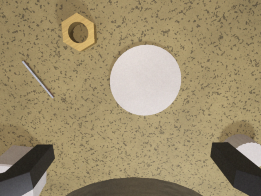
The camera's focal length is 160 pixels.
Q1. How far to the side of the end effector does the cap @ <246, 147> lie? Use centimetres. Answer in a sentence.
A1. The lateral offset of the cap @ <246, 147> from the gripper fingertips is 15.0 centimetres to the right.

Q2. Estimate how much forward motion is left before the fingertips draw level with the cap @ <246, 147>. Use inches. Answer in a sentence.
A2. The forward distance from the fingertips along the gripper's pointing direction to the cap @ <246, 147> is 3.8 inches.

